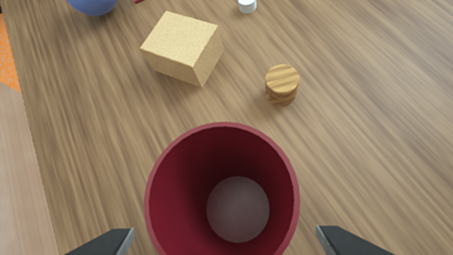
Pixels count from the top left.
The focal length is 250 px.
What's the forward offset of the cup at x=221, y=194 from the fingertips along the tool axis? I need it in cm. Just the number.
11
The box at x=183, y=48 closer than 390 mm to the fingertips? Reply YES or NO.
YES
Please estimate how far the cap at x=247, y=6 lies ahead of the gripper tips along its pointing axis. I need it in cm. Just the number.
22
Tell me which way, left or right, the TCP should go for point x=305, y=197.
right
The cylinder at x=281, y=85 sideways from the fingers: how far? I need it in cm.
right 5
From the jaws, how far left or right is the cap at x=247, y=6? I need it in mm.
right 27
